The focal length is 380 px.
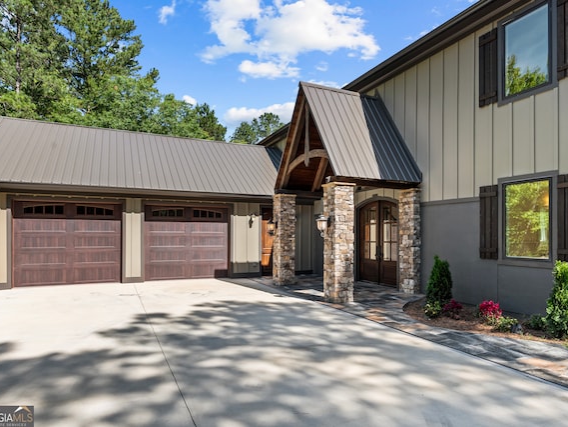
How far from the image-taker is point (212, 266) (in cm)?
1239

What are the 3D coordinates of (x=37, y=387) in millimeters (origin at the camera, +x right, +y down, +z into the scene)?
(-2481, 1749, 3824)

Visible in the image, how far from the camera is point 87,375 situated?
4114 mm

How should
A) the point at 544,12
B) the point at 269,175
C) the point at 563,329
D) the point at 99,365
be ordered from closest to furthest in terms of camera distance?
the point at 99,365 → the point at 563,329 → the point at 544,12 → the point at 269,175

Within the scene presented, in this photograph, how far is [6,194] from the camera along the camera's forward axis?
1003 centimetres

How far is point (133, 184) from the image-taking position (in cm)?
1081

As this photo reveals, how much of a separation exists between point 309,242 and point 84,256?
7244 millimetres

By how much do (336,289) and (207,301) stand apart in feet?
9.41

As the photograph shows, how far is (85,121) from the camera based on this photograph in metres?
21.7

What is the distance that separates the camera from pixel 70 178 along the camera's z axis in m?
10.2

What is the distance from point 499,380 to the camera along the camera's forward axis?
3928 mm

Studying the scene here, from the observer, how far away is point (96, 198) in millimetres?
10980

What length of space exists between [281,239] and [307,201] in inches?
128

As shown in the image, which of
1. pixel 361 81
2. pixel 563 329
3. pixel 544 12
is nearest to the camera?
pixel 563 329

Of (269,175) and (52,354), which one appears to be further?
(269,175)

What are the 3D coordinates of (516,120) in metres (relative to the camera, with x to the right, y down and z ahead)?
(4.34, -1.73, 6.95)

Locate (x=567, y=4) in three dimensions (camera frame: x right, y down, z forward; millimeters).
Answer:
(4619, -3399, 6061)

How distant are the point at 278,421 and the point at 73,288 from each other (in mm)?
8960

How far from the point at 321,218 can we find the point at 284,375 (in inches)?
183

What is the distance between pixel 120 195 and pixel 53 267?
2.65 metres

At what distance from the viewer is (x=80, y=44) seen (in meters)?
24.3

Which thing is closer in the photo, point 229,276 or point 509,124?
point 509,124
